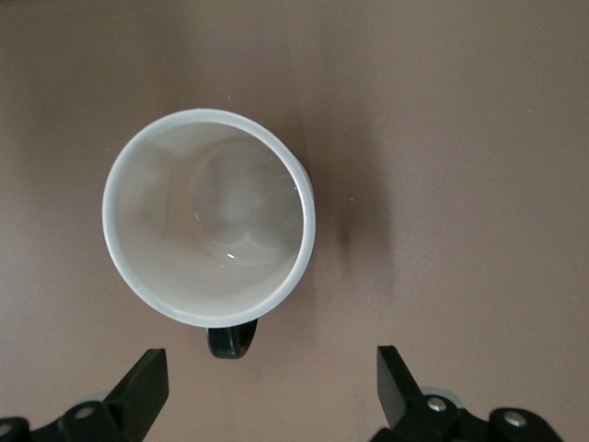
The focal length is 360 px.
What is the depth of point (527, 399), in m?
0.24
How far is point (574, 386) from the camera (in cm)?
23.8
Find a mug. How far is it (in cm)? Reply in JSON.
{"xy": [209, 216], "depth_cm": 24.2}
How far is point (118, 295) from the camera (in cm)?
25.6
